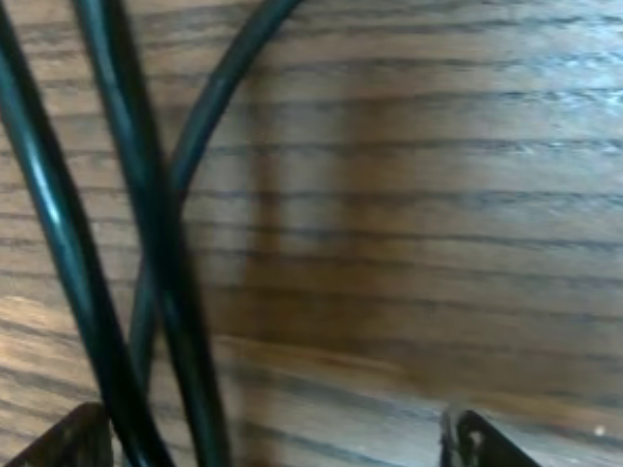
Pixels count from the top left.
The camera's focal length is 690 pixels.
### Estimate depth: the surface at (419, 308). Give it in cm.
11 centimetres

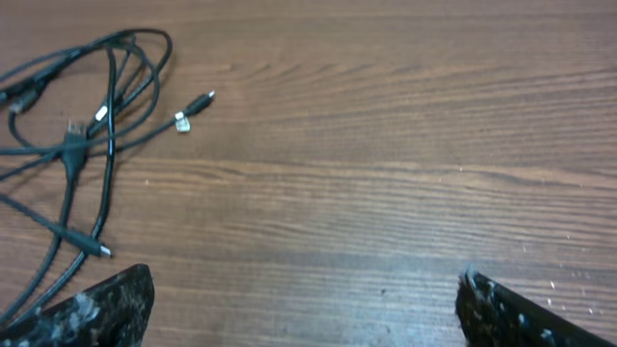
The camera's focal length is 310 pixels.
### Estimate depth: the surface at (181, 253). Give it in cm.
20 centimetres

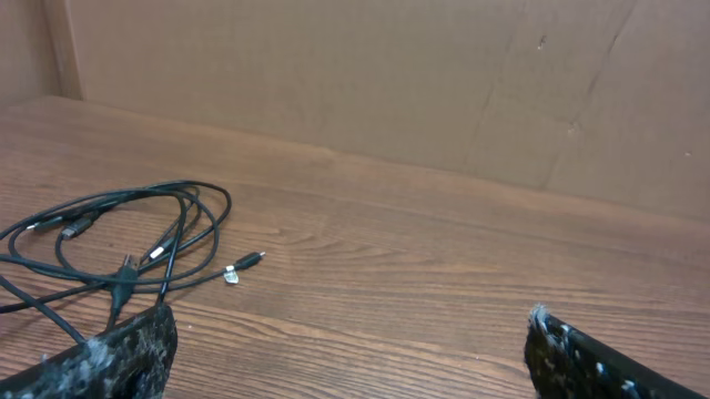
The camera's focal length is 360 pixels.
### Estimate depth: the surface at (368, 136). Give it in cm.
60 centimetres

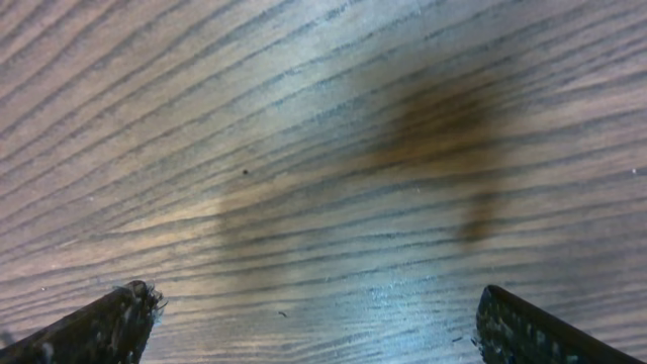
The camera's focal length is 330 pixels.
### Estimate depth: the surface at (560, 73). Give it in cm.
10 centimetres

